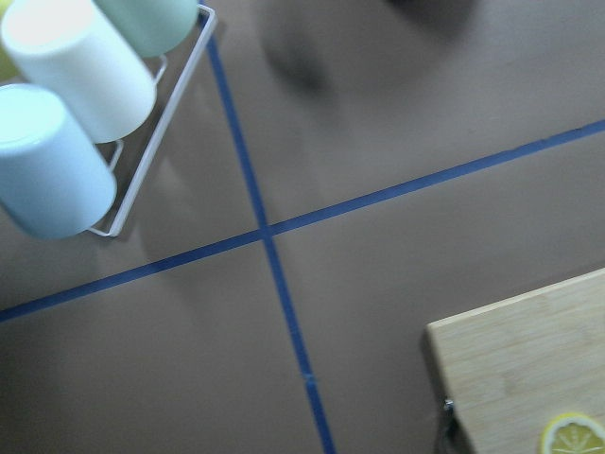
depth of the point at x=354, y=408
15.0 inches
The point at x=160, y=140 from the point at x=221, y=281, distance?
5.7 inches
I'm checking: the point at x=94, y=269 further than 6 inches from the camera? Reply YES or NO.
YES
I need to know: is the point at x=441, y=76 over 30 inches from the camera? Reply YES or NO.
NO
Camera-to-point at x=221, y=281 range?
15.6 inches
